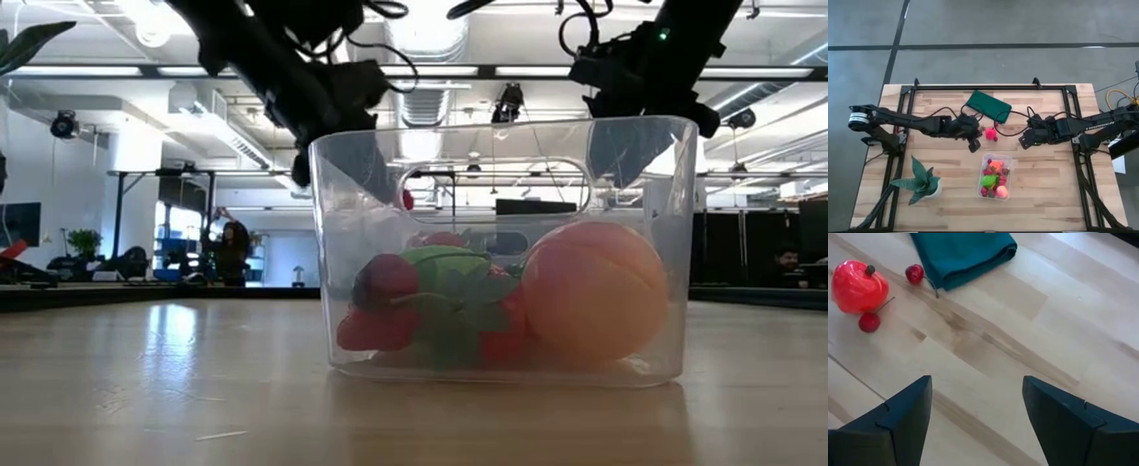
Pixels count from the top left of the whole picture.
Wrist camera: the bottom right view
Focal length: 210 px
Q: Which of these is nearer to the robot's fingertips: the dark green cloth seen at column 963, row 254 or the bright red-pink fruit seen at column 854, row 285? Answer in JSON.
A: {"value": "bright red-pink fruit"}
